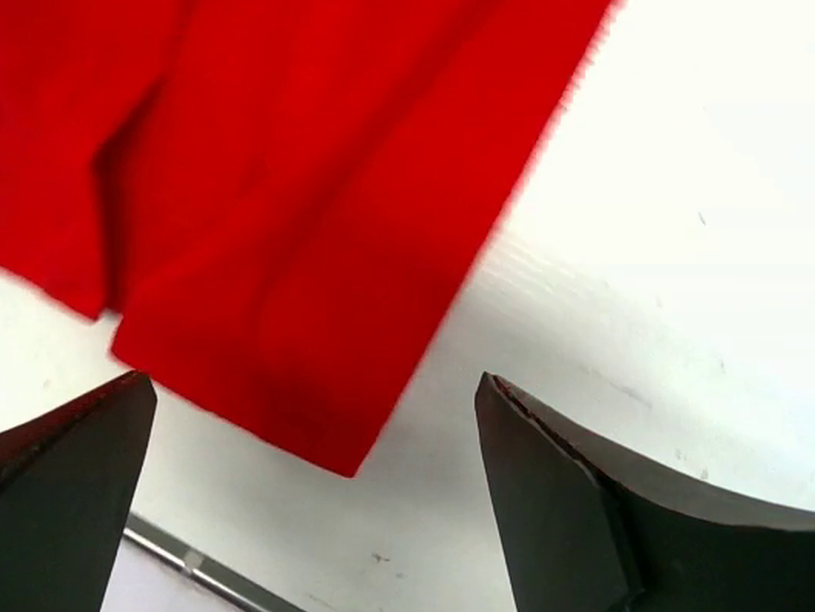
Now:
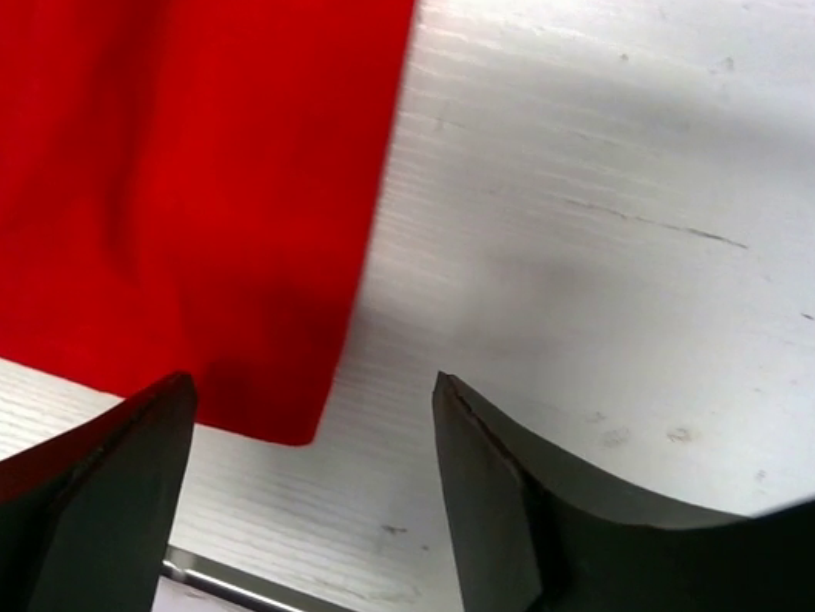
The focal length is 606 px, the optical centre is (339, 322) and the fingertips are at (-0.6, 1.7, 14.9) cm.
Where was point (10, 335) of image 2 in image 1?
[142, 350]
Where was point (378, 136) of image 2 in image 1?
[453, 284]
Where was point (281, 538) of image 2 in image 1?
[287, 552]
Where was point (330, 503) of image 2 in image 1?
[340, 529]
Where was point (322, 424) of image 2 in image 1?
[364, 464]
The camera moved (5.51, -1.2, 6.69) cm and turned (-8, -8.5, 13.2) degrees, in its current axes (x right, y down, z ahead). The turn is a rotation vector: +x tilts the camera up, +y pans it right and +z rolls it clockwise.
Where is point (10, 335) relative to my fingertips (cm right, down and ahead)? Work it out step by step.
Same point in image 1: (142, 350)
Lens distortion: small
With the camera's turn undone = (142, 350) rotated by (8, 8.5, -13.2) degrees = (239, 299)
Shift in x = 239 − 10 = 229 px
Pixels from centre = 239 − 339 = -100 px
Depth = (focal length × move right − pixels from centre × move ahead) ÷ shift = (606 × 5.51 − (-100) × 6.69) ÷ 229 = (3339.06 − (-669)) ÷ 229 = 4008.06 ÷ 229 = 17.5 cm
Right of the camera = (x − centre x) × depth ÷ focal length = (10 − 339) × 17.5 ÷ 606 = -9.5 cm
Down from the camera = (y − centre y) × depth ÷ focal length = (335 − 322) × 17.5 ÷ 606 = 0.4 cm
From the fingertips = (right, down, depth) − fingertips = (-9.5, 0.4, 17.5) − (-0.6, 1.7, 14.9) = (-8.9, -1.3, 2.6) cm
Would closing now pinch that exact spot? no
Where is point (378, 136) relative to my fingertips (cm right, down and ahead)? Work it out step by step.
Same point in image 1: (453, 284)
Lens distortion: small
With the camera's turn undone = (453, 284) rotated by (8, 8.5, -13.2) degrees = (530, 157)
Shift in x = 530 − 378 = 152 px
Pixels from centre = 530 − 339 = 191 px
Depth = (focal length × move right − pixels from centre × move ahead) ÷ shift = (606 × 5.51 − 191 × 6.69) ÷ 152 = (3339.06 − 1277.79) ÷ 152 = 2061.27 ÷ 152 = 13.6 cm
Right of the camera = (x − centre x) × depth ÷ focal length = (378 − 339) × 13.6 ÷ 606 = 0.9 cm
Down from the camera = (y − centre y) × depth ÷ focal length = (136 − 322) × 13.6 ÷ 606 = -4.2 cm
From the fingertips = (right, down, depth) − fingertips = (0.9, -4.2, 13.6) − (-0.6, 1.7, 14.9) = (1.5, -5.9, -1.3) cm
Would closing now pinch that exact spot? no
